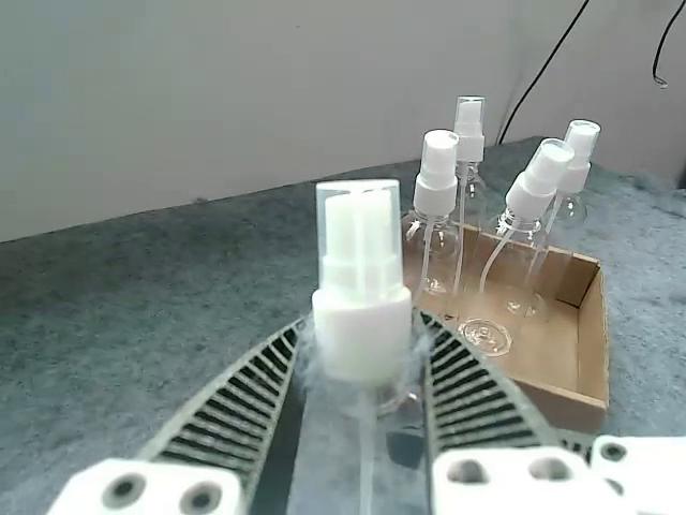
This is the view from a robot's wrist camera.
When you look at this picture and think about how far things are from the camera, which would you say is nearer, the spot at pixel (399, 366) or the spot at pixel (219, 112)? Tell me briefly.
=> The spot at pixel (399, 366) is nearer.
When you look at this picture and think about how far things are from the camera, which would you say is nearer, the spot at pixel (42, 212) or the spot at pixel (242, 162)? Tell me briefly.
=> The spot at pixel (42, 212) is nearer.
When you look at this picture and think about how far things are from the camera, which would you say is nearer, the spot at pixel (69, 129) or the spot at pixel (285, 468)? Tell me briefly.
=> The spot at pixel (285, 468) is nearer.
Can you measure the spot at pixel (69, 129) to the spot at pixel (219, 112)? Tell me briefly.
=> I'd say 13.6 cm.
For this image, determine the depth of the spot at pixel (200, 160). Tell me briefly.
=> I'd estimate 50.7 cm.
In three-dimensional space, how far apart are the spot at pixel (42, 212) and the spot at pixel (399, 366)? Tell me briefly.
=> Looks like 44.6 cm.
